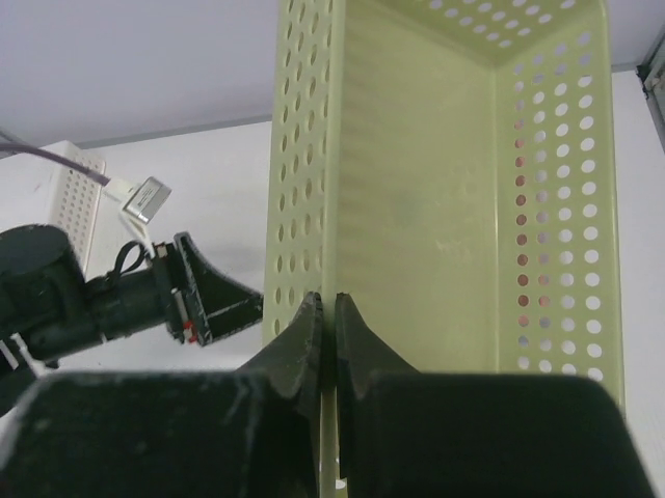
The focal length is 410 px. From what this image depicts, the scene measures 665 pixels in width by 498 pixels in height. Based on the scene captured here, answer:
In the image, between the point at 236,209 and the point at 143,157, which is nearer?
the point at 236,209

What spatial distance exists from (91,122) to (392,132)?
75.9 cm

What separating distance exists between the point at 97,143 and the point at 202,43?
374mm

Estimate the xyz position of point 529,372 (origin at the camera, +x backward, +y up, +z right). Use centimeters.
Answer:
(-25.5, -7.7, 12.4)

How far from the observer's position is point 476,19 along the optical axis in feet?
0.875

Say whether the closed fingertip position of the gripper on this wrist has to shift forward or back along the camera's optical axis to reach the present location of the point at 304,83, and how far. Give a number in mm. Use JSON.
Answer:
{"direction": "forward", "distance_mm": 25}

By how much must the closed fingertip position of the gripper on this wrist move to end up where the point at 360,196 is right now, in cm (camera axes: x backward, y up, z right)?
(-8.0, 4.9, 1.6)

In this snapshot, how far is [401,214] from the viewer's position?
243mm

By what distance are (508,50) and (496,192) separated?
0.334 feet

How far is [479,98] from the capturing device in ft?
0.942

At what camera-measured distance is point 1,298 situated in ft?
0.949

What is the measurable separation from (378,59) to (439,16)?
5.8 centimetres

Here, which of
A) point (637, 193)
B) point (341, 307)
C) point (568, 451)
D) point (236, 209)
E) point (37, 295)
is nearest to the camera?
point (568, 451)

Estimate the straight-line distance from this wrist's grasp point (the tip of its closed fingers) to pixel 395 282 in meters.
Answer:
0.094

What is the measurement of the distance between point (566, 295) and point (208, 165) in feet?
2.049

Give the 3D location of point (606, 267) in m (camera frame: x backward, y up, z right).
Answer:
(-0.231, -0.009, 0.157)

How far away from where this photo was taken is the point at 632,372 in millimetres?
437

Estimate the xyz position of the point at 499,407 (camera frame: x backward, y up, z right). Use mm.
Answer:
(-33, -13, 13)

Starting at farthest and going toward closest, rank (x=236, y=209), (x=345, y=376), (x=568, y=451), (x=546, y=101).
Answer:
1. (x=236, y=209)
2. (x=546, y=101)
3. (x=345, y=376)
4. (x=568, y=451)

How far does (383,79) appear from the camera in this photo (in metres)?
0.247

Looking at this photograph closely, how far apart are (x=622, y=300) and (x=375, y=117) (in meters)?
0.411

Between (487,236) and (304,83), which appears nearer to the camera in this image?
(304,83)

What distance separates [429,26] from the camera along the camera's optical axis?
0.267m

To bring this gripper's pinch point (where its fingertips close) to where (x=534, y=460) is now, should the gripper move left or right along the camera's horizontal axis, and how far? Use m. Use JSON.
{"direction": "right", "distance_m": 0.017}

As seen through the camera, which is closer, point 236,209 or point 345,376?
point 345,376

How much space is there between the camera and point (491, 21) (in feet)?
0.880

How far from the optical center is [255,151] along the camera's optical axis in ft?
2.308
